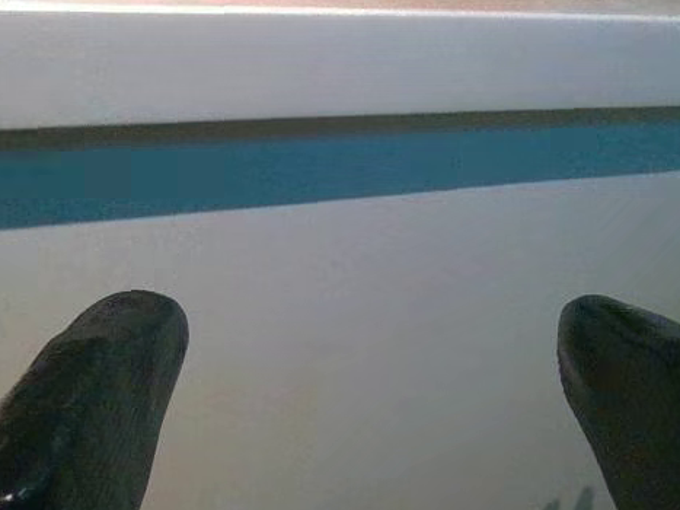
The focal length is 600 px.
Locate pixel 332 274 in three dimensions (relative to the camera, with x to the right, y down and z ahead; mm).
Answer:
(-4, 9, 273)

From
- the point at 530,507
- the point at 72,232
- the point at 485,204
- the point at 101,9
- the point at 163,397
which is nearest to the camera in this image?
the point at 163,397

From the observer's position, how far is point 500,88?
0.221m

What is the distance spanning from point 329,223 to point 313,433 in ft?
0.465

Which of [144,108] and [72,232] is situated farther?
[72,232]

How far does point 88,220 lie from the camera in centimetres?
21.8

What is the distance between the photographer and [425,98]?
0.213m

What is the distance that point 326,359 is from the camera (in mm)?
305

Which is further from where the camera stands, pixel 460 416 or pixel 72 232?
pixel 460 416

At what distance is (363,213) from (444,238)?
0.153 ft

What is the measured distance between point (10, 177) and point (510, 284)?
236mm

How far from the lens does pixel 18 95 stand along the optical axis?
170mm

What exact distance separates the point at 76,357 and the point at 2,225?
16.4cm

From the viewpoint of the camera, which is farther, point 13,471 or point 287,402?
point 287,402

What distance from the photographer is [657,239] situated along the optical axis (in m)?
0.330

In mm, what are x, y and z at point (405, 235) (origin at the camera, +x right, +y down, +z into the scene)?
(30, -9, 273)

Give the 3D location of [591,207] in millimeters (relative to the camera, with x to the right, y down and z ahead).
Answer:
(125, -23, 299)

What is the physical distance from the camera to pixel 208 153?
8.56 inches

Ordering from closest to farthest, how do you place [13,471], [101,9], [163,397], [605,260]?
[13,471]
[163,397]
[101,9]
[605,260]

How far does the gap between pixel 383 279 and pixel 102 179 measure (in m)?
0.135

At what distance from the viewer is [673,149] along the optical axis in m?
0.293

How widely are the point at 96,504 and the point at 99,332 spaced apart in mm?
22

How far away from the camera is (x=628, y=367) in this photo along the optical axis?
0.083 meters
